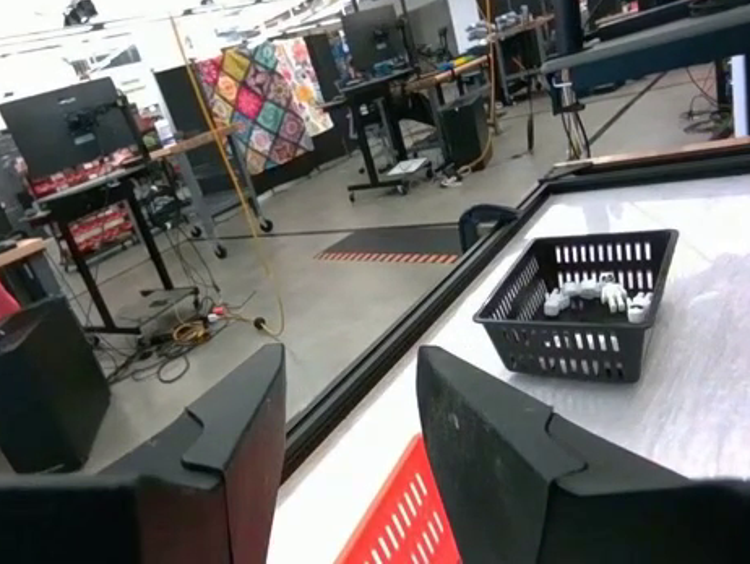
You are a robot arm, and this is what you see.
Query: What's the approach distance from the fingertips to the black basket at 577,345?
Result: 21.3 cm
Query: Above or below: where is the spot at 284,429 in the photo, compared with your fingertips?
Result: Below
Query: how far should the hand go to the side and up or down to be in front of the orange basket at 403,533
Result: Right 3.6 cm / down 14.4 cm
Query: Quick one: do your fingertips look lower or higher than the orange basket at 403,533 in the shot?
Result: Higher
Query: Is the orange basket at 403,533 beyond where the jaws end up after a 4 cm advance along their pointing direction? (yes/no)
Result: Yes
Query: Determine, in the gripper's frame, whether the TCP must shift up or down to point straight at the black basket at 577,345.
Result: Down
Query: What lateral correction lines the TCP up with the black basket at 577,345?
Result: Right 16.8 cm
